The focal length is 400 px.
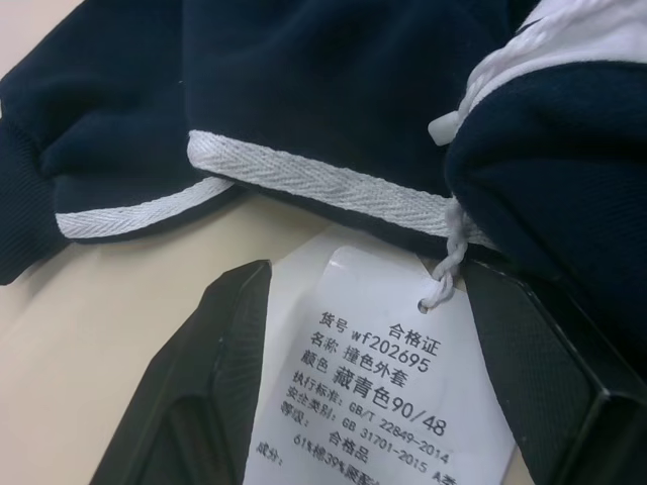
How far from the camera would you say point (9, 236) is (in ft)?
0.48

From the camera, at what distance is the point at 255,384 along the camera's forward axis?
0.262 ft

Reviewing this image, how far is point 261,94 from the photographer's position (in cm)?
9.8

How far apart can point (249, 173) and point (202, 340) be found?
1.96 inches

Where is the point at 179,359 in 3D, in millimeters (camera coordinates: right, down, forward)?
(-23, 18, 63)

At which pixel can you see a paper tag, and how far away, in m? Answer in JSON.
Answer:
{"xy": [374, 374], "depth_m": 0.097}

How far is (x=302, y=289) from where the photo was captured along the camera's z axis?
114 mm

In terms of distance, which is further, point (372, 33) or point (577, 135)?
point (372, 33)

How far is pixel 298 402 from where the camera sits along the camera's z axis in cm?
10.2

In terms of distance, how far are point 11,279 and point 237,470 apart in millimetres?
138

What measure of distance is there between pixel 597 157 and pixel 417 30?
0.05m

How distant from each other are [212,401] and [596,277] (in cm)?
6.3

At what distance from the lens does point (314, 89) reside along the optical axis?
9.7 cm

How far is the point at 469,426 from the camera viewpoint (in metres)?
0.09

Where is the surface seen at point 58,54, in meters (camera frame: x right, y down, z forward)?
(-0.098, -0.071, 0.146)

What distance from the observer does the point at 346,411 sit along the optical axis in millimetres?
96

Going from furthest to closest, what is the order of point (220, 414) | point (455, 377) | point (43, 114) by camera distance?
point (43, 114), point (455, 377), point (220, 414)

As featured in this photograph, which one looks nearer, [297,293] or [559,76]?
[559,76]
